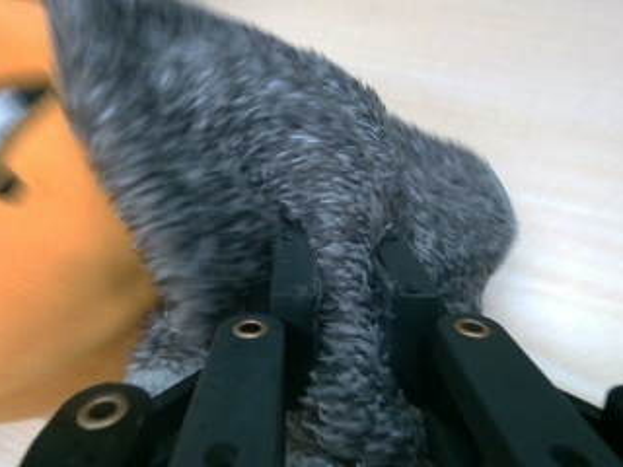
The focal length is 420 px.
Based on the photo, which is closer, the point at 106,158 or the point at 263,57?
the point at 106,158

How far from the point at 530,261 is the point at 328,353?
4.53 inches

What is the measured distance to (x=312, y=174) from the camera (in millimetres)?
98

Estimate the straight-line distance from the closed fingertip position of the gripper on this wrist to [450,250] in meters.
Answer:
0.032

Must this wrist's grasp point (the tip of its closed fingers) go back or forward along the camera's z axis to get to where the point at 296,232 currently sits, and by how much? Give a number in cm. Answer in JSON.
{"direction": "back", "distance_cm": 1.8}

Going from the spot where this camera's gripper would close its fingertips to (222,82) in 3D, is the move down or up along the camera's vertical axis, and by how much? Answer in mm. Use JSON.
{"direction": "up", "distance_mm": 46}

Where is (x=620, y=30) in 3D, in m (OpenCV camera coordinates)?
(0.164, -0.108, 0.228)

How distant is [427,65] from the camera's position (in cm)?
22.2

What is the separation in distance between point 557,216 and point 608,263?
2.4 cm

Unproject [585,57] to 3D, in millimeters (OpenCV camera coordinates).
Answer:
(139, -90, 218)

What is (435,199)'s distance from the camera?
124mm

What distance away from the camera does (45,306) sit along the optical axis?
10.5 centimetres

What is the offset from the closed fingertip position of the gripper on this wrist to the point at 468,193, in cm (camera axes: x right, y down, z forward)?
(4.5, -1.9, 2.5)

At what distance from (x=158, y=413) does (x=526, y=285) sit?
0.452 feet

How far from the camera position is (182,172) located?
0.096 meters

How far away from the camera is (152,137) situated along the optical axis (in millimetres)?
97

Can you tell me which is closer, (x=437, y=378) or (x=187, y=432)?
(x=187, y=432)

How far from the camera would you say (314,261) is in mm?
85

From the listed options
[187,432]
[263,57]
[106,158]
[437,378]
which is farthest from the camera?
[263,57]

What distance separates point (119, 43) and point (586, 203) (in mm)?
176

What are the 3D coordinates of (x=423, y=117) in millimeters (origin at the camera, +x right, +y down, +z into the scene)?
(53, -55, 203)

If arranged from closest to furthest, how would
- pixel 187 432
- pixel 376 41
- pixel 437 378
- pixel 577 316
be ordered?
pixel 187 432 < pixel 437 378 < pixel 577 316 < pixel 376 41

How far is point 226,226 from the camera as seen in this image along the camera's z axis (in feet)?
0.308

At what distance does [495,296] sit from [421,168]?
0.194ft

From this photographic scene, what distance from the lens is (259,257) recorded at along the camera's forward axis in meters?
0.094

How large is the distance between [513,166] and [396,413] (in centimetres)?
14.4

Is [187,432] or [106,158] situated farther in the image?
[106,158]
